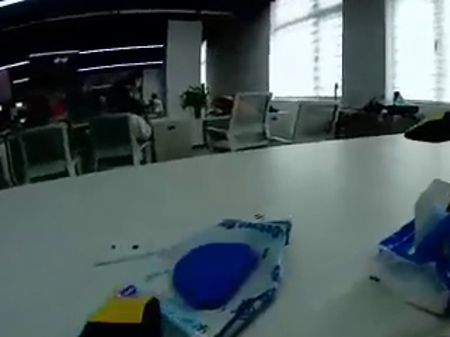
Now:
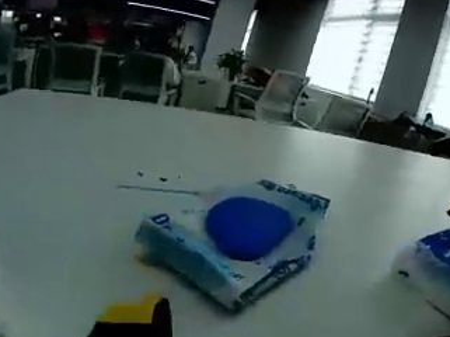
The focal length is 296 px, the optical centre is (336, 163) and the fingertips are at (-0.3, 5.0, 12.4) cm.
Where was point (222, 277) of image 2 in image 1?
[185, 333]
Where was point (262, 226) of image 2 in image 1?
[226, 269]
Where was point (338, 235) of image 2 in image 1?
[309, 253]
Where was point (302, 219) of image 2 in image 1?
[266, 250]
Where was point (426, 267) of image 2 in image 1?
[395, 268]
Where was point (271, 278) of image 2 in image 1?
[237, 321]
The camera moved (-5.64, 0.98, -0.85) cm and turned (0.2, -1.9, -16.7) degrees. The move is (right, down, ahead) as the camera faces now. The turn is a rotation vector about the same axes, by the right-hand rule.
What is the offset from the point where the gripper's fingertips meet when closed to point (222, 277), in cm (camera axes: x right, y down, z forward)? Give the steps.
Same point in image 1: (185, 333)
Lens distortion: too large to triangulate
Depth by eye ≈ 18.9 cm
Right of the camera ≈ -8.1 cm
Down from the camera ≈ 8.1 cm
Offset = (right, down, depth) - fingertips = (-8.1, 8.1, 18.9) - (-0.3, 5.0, 12.4) = (-7.8, 3.1, 6.5) cm
Between the fingers? no
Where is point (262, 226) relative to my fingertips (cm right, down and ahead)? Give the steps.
Same point in image 1: (226, 269)
Lens distortion: too large to triangulate
Depth by eye ≈ 28.4 cm
Right of the camera ≈ -7.4 cm
Down from the camera ≈ 6.3 cm
Offset = (right, down, depth) - fingertips = (-7.4, 6.3, 28.4) - (-0.3, 5.0, 12.4) = (-7.1, 1.3, 16.0) cm
Between the fingers? no
